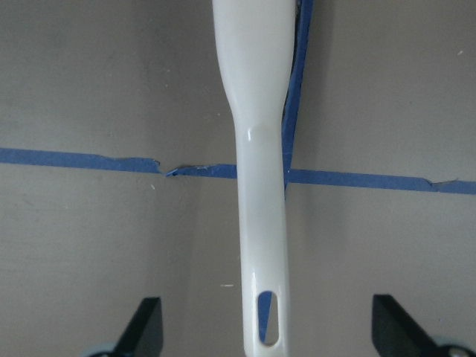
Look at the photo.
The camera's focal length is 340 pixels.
<question>State the gripper-frame displacement from the fingertips to the white brush handle near (253,29). I need it in metres. Answer in a sentence.</question>
<answer>From the current fingertip position, the white brush handle near (253,29) is reached by moving 0.006 m left, 0.127 m up and 0.008 m forward.</answer>
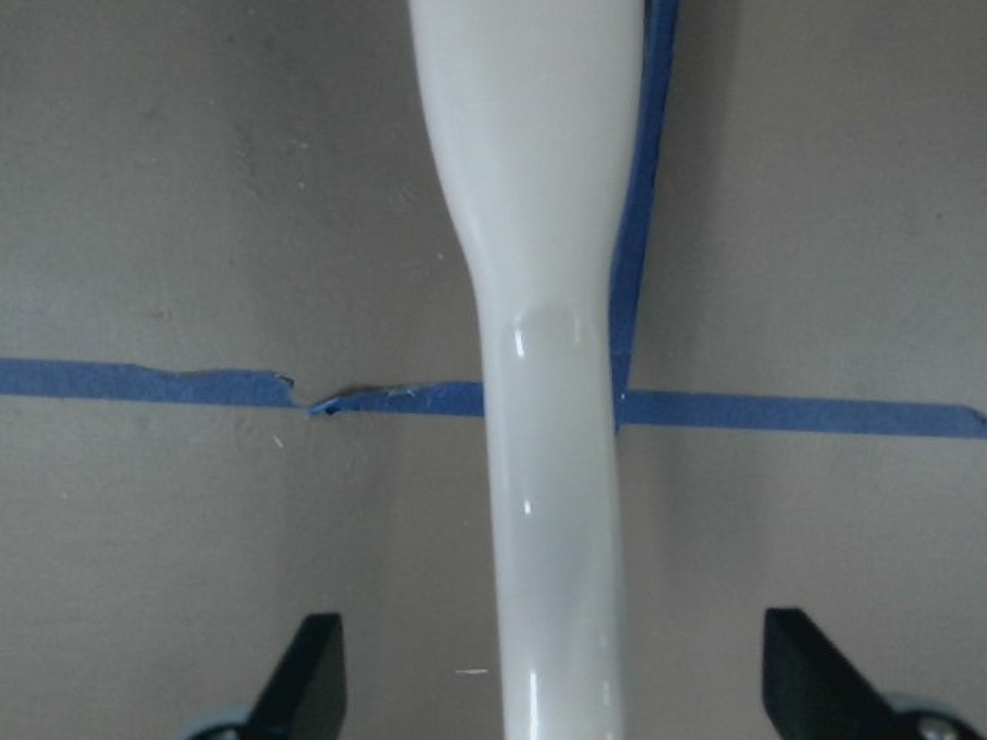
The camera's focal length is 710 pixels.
<question>State the gripper-frame displacement from the fingertips to the white brush handle near (529,84). I need it in metres. Answer in a sentence.</question>
<answer>From the current fingertip position, the white brush handle near (529,84) is reached by moving 0.007 m left, 0.108 m up and 0.038 m back.</answer>
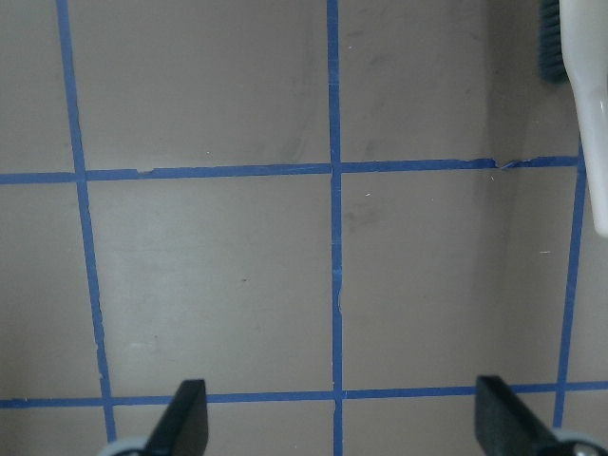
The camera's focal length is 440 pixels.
<question>State the gripper-frame displacement from the fingertips to the white brush handle near (583,18). I need it in metres. Answer in a sentence.</question>
<answer>From the current fingertip position, the white brush handle near (583,18) is reached by moving 0.208 m right, 0.207 m up and 0.205 m forward.</answer>
